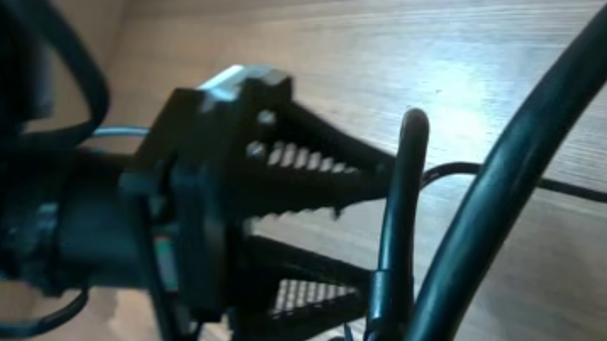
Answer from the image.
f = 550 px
**checking depth order, the point at x=182, y=248 or the point at x=68, y=4 nearer the camera? Format: JSON**
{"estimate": "point at x=182, y=248"}

**checking depth order, the point at x=114, y=90 or the point at x=51, y=289 nearer the camera? Format: JSON**
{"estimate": "point at x=51, y=289"}

**checking depth order, the point at x=502, y=282 or the point at x=372, y=253 nearer the camera? Format: JSON**
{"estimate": "point at x=502, y=282"}

**Please report the distance between the lens and the point at x=434, y=238. [millimeters] Format: JSON**
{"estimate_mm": 387}

